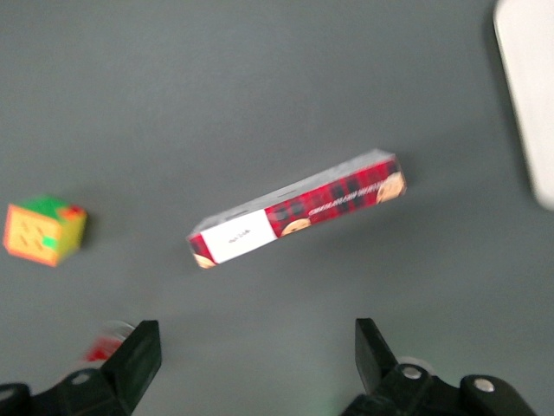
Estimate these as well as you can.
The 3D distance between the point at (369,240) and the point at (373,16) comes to 26.9cm.
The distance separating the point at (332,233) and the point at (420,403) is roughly 35.9cm.
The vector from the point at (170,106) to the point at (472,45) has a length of 36.0cm.
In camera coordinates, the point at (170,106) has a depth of 40.6cm.
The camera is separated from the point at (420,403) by 9.1cm.
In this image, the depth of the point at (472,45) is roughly 38.2cm.
